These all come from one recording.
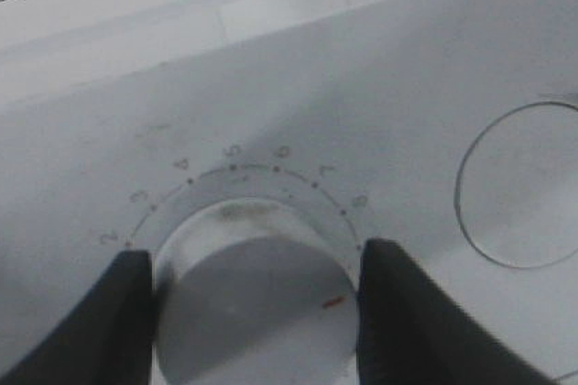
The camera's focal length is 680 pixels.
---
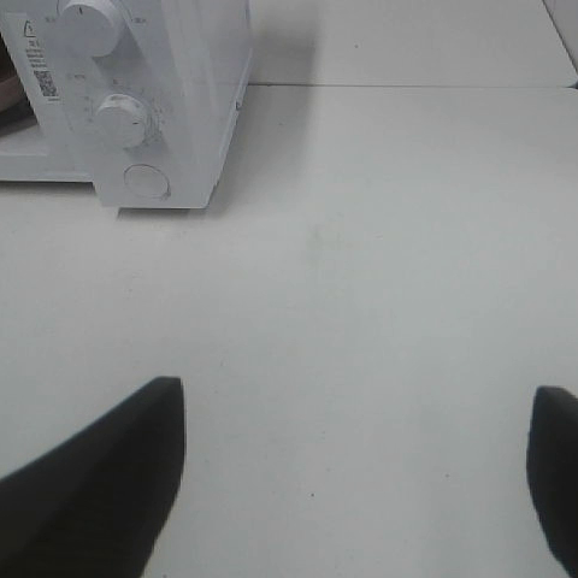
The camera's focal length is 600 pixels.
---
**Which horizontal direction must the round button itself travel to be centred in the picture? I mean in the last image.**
right

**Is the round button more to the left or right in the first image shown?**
right

